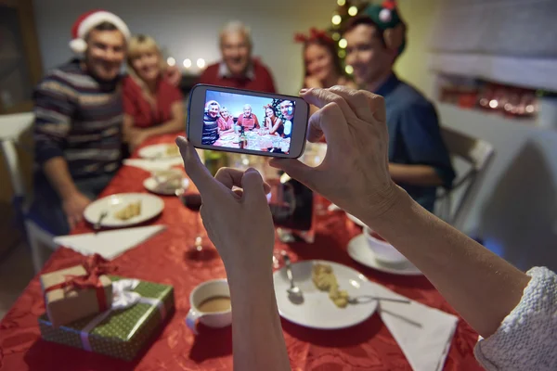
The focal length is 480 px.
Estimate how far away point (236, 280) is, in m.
0.72
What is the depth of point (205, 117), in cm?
83.0
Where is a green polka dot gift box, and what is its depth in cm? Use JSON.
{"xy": [118, 320], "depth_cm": 86.1}
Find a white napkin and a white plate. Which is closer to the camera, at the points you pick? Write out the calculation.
White napkin: pixel (109, 240), depth ≈ 119.6 cm
White plate: pixel (320, 300), depth ≈ 97.9 cm
Comparison: 97.9 < 119.6
Answer: white plate
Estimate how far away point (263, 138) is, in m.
0.86
